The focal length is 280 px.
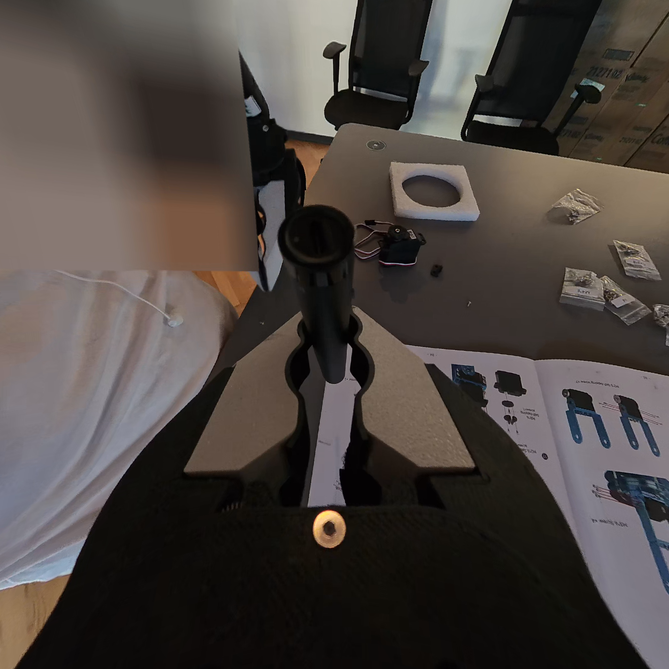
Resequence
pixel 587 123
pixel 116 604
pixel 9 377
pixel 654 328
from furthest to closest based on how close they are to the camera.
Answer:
pixel 587 123 → pixel 654 328 → pixel 9 377 → pixel 116 604

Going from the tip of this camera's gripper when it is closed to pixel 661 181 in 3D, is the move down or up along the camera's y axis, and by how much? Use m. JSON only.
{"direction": "up", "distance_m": 0.237}

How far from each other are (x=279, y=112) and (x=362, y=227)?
2.683m

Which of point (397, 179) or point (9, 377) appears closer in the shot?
point (9, 377)

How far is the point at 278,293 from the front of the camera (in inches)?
12.84

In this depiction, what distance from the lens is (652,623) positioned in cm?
18.4

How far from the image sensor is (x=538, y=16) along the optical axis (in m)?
1.539

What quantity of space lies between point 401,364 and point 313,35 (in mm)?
2758

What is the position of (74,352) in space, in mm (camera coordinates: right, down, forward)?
(-180, 12, 194)

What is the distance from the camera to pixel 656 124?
191.6 cm

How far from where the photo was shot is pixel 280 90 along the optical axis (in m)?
2.240

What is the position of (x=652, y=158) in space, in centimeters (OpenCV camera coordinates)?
(234.8, -130.2, 207.5)

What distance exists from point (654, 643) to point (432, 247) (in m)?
0.374

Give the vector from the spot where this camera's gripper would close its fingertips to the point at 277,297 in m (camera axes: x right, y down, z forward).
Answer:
(-0.064, -0.030, 0.171)

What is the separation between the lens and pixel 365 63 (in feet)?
6.221

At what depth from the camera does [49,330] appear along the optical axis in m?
0.185

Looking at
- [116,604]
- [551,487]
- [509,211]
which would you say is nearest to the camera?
[116,604]

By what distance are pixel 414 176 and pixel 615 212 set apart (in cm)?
29.9

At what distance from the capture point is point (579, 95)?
59.69 inches

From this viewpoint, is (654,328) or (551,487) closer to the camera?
(551,487)

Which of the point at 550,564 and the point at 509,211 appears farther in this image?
the point at 509,211

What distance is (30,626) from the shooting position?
0.932 metres

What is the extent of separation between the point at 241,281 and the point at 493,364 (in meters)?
1.569

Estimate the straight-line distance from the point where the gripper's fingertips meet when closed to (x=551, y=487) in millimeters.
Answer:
238

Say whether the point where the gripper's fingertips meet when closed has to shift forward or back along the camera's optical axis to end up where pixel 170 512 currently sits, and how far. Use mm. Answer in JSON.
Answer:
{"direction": "back", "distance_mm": 97}

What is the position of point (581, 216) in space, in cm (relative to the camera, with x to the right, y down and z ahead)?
(35.9, -17.1, 40.8)

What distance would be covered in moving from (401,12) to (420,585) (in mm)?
2593
